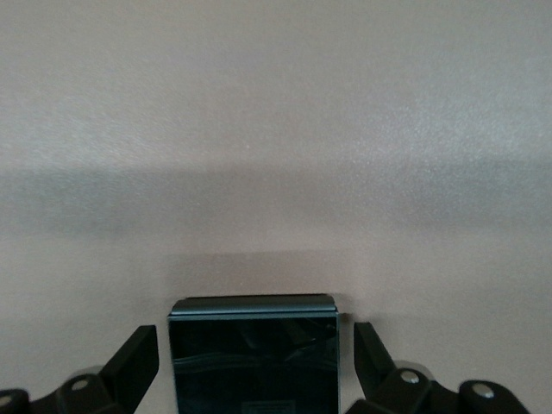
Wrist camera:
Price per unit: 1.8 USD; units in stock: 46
I'd like to know which is nearer the camera: the spot at pixel 222,285 or the spot at pixel 118,365. The spot at pixel 118,365.
How far off is the spot at pixel 254,366 from whoever took this picture, in millimeters? No need to be exact. Don't use digits. One hundred thirty-seven millimetres.
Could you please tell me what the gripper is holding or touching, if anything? The gripper doesn't appear to be holding anything, though a dark, glossy rectangular object sits between its fingers.
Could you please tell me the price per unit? The price per unit is 1.8 USD.
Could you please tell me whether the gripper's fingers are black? Yes, they are black.
Tell me the depth offset from the spot at pixel 436,393 to the spot at pixel 232,122. Give it in millimeters. No need to be exact. Don't use digits. Forty-three millimetres.
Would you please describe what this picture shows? A dark, shiny rectangular object lies on a plain greyish surface between two black gripper fingers.
